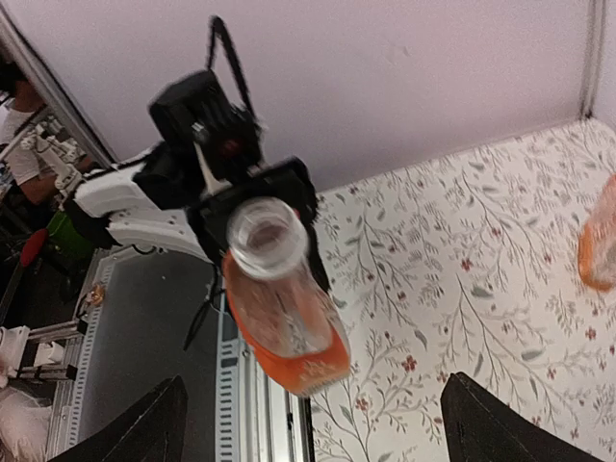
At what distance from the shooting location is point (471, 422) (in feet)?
0.24

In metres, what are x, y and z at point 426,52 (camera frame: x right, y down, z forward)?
(0.200, -0.301, 0.478)

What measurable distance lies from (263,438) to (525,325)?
0.37 metres

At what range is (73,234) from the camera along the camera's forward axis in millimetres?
2177

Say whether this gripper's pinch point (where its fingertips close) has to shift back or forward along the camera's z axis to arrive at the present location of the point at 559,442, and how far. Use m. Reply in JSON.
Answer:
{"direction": "back", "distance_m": 0.047}

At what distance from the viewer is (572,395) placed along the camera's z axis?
26.4 cm

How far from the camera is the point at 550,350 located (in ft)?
1.01

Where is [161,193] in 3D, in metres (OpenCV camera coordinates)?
(-0.163, -0.039, 0.334)

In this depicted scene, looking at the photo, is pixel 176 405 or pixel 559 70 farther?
pixel 559 70

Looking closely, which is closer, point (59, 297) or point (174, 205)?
point (174, 205)

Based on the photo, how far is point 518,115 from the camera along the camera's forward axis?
569 mm

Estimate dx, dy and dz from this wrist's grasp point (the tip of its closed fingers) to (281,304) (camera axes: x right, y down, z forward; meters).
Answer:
(-0.014, -0.018, 0.053)

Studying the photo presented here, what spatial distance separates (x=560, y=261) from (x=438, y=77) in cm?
36.9

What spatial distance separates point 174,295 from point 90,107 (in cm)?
38.8

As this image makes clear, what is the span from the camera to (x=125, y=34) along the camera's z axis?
39.9 cm

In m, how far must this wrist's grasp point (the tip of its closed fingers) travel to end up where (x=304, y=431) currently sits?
0.33

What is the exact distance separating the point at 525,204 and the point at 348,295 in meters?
0.32

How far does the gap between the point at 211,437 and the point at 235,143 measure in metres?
0.40

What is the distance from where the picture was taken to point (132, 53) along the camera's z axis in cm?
42.5

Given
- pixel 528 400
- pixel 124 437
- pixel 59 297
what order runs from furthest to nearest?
pixel 59 297 → pixel 528 400 → pixel 124 437

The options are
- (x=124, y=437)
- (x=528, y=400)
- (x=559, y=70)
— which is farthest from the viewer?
(x=559, y=70)

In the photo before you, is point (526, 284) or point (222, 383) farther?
point (222, 383)

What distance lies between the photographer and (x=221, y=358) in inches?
18.16

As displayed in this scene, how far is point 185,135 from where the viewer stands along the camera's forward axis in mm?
265

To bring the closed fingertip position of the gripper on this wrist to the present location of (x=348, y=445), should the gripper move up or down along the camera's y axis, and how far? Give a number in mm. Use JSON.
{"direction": "down", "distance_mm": 204}

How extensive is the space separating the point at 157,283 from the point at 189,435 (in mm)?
323

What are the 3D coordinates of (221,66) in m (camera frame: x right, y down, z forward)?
(-0.140, -0.260, 0.469)
